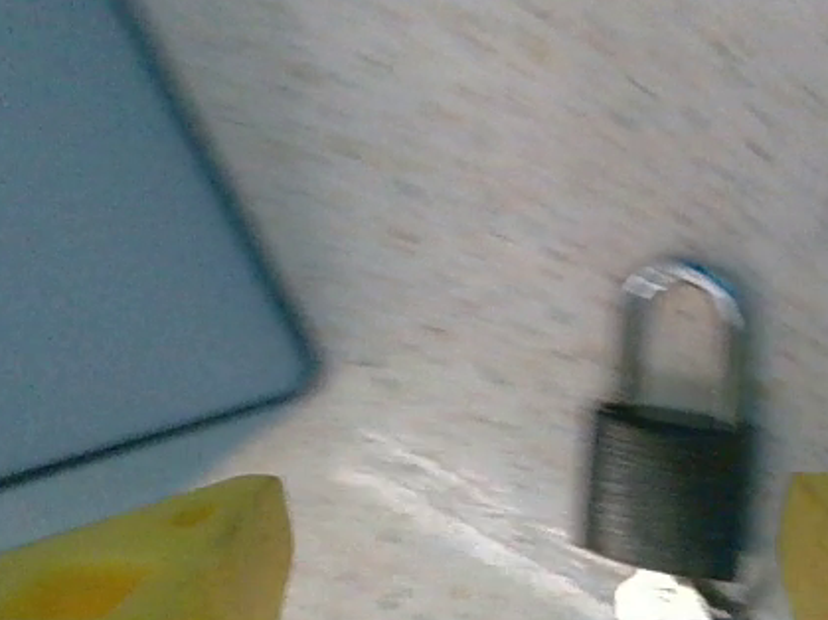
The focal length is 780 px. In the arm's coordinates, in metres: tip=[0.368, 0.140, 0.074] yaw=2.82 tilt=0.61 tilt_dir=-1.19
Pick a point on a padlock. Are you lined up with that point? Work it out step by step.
Padlock: pixel (672, 472)
Spot straight below the gripper: (663, 404)
Offset right in the picture ~ 0.003 m
Offset up in the picture ~ -0.012 m
Picture right, in the arm's axes = (cos(yaw), sin(yaw)) = (cos(2.82), sin(2.82)) = (-0.949, 0.316)
Picture up, in the arm's axes = (-sin(yaw), cos(yaw)) = (-0.316, -0.949)
Move = offset right * picture right + offset up * picture up = 0.003 * (-0.949, 0.316) + (-0.012) * (-0.316, -0.949) = (0.001, 0.012) m
Goal = tip + move = (0.368, 0.140) + (0.001, 0.012) = (0.369, 0.152) m
Length of the move = sqrt(0.001**2 + 0.012**2) = 0.012 m
Lined up (within 0.02 m)? 0.012 < 0.02, so yes
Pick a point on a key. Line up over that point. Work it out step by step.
Key: pixel (661, 611)
Spot straight below the gripper: (663, 404)
Offset right in the picture ~ 0.000 m
Offset up in the picture ~ -0.041 m
Picture right, in the arm's axes = (cos(yaw), sin(yaw)) = (cos(2.82), sin(2.82)) = (-0.949, 0.316)
Picture up, in the arm's axes = (-sin(yaw), cos(yaw)) = (-0.316, -0.949)
Move = offset right * picture right + offset up * picture up = 0.000 * (-0.949, 0.316) + (-0.041) * (-0.316, -0.949) = (0.013, 0.039) m
Goal = tip + move = (0.368, 0.140) + (0.013, 0.039) = (0.381, 0.179) m
Length of the move = sqrt(0.013**2 + 0.039**2) = 0.041 m
Lined up to begin with (within 0.02 m)? 0.041 >= 0.02, so no
